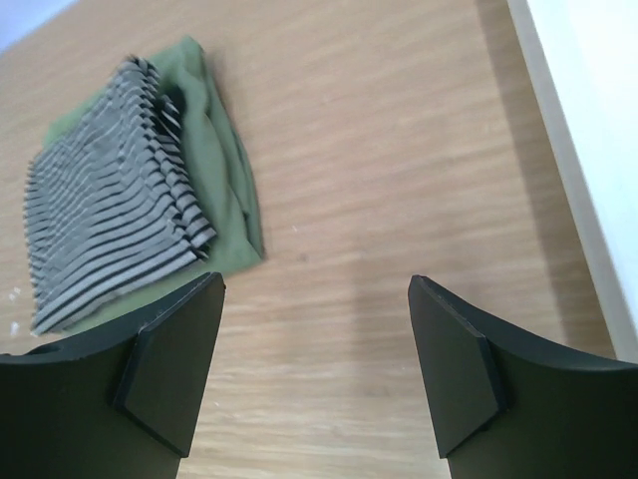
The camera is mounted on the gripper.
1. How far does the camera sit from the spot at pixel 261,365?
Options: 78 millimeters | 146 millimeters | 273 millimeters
273 millimeters
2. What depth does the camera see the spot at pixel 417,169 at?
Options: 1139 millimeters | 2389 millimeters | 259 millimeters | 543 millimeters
259 millimeters
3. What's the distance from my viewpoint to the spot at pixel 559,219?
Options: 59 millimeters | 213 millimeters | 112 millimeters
213 millimeters
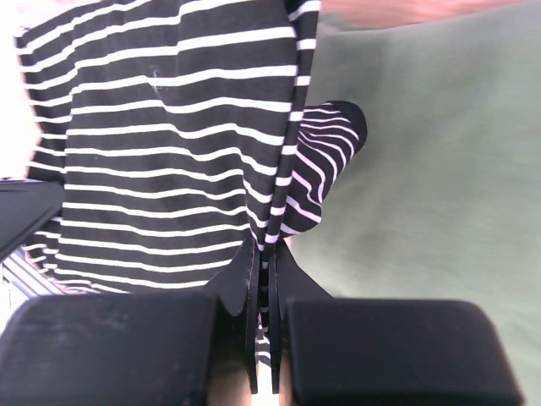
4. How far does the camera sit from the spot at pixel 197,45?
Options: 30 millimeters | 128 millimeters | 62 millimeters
128 millimeters
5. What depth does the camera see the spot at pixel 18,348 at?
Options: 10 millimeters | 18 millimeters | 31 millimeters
31 millimeters
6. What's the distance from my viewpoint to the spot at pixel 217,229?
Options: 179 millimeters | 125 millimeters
179 millimeters
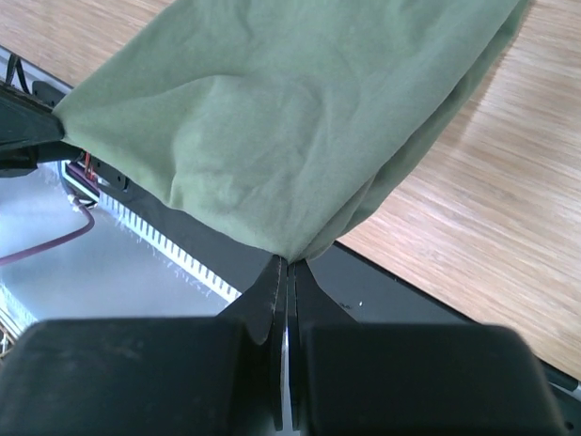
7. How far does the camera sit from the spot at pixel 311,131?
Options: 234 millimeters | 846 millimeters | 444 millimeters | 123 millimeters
234 millimeters
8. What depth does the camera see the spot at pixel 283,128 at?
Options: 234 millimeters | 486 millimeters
234 millimeters
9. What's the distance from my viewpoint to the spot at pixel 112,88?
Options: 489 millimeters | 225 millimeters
225 millimeters
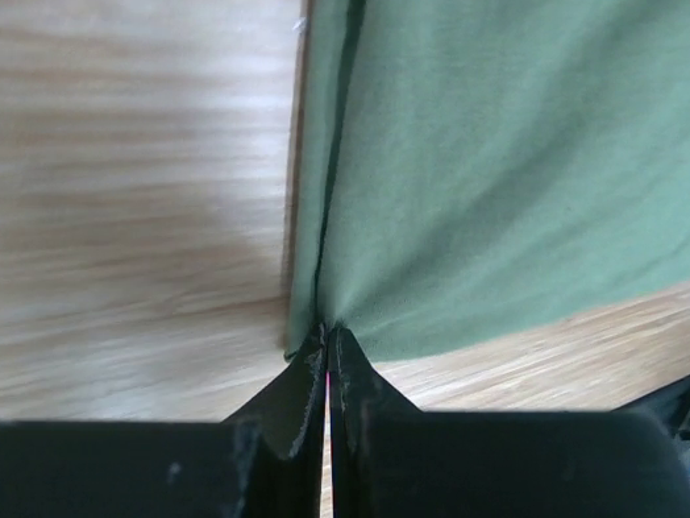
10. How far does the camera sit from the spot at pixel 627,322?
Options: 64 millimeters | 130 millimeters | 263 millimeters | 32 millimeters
263 millimeters
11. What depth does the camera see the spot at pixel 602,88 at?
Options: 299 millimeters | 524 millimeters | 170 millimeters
170 millimeters
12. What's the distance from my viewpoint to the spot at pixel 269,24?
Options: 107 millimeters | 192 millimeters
107 millimeters
